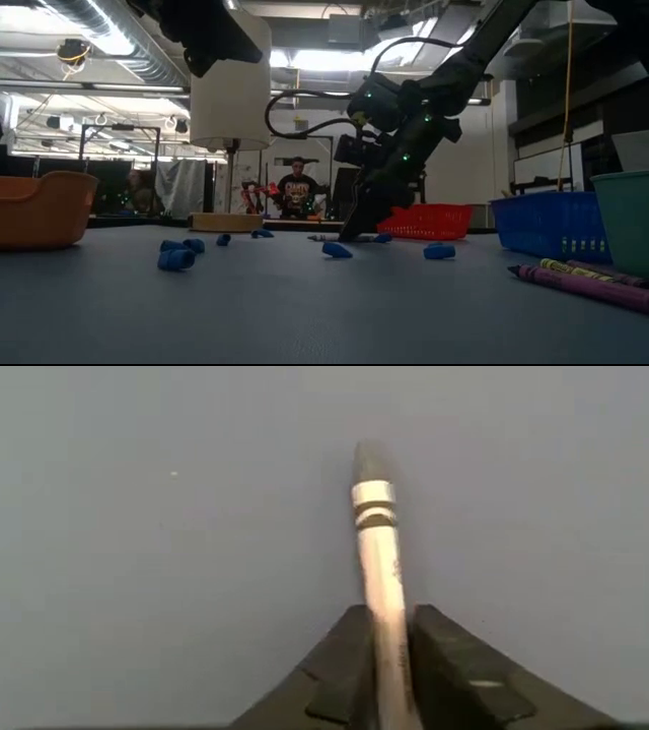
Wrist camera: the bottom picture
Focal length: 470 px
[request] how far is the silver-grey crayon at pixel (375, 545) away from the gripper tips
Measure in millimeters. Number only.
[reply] 23
